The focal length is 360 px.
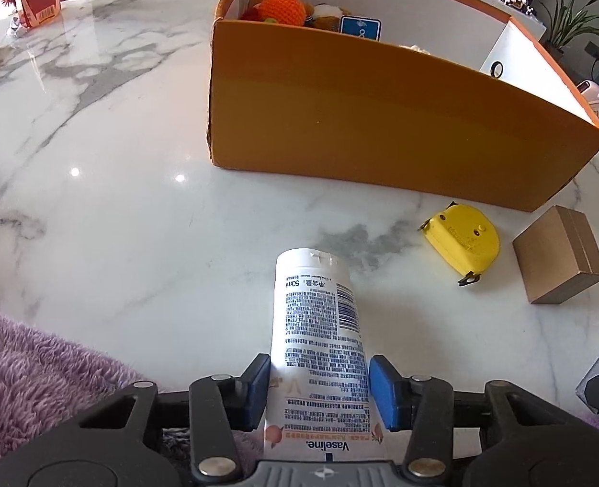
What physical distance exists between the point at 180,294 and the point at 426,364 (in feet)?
0.513

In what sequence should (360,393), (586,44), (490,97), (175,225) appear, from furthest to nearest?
(586,44) → (175,225) → (490,97) → (360,393)

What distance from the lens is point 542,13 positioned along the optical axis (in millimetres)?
1360

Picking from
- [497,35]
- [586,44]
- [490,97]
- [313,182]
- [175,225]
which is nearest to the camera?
[490,97]

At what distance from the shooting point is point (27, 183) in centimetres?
22.3

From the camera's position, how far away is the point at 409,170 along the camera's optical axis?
0.248 metres

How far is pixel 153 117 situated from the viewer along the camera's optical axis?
0.273 metres

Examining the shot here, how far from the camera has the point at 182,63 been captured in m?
0.320

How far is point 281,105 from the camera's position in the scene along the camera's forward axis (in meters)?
0.200

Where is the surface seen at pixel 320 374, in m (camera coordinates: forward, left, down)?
(0.131, -0.008, 0.050)

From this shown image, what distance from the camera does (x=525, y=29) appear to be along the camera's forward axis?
11.09 inches

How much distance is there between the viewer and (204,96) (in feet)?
0.969

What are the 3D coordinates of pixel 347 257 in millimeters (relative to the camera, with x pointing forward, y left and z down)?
(233, -31, 9)

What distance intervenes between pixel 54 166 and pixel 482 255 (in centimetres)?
33.5

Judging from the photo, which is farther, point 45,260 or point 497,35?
point 497,35

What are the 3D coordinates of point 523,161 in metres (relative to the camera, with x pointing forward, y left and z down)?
(0.229, -0.169, -0.067)

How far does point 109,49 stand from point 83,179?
0.208 m

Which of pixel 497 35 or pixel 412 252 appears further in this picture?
pixel 497 35

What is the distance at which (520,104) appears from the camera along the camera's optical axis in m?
0.183

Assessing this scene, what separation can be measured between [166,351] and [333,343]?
0.324ft

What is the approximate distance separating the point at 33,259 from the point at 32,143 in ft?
0.414

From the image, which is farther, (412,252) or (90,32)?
(90,32)

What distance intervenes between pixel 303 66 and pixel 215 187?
0.107 metres
